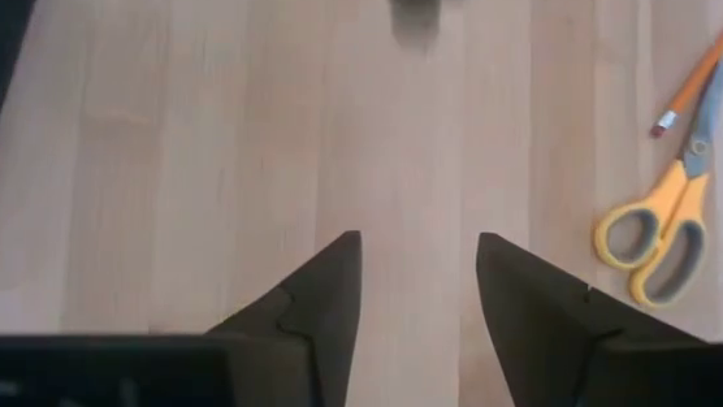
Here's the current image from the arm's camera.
What's the camera depth reading for point (662, 338) in centimeters? Format: JSON
Answer:
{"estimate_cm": 5.9}
Point (377, 330) — depth in centimeters? Format: JSON
Answer:
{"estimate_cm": 26.2}
Point (450, 142) to point (116, 312), how far in centimeters? Format: JSON
Answer:
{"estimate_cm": 22.6}
